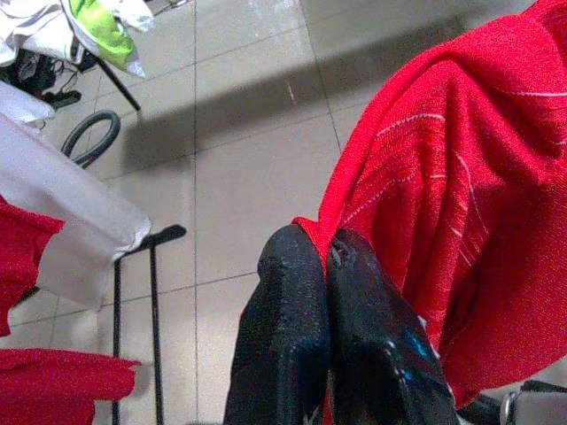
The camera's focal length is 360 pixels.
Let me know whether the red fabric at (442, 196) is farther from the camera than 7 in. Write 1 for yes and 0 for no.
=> 0
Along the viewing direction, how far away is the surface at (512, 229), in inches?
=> 4.7
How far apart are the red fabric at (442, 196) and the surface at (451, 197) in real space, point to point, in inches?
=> 0.1
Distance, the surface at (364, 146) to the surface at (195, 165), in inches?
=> 48.9
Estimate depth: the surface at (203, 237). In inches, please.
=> 45.4
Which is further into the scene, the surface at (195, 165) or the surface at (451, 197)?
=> surface at (195, 165)
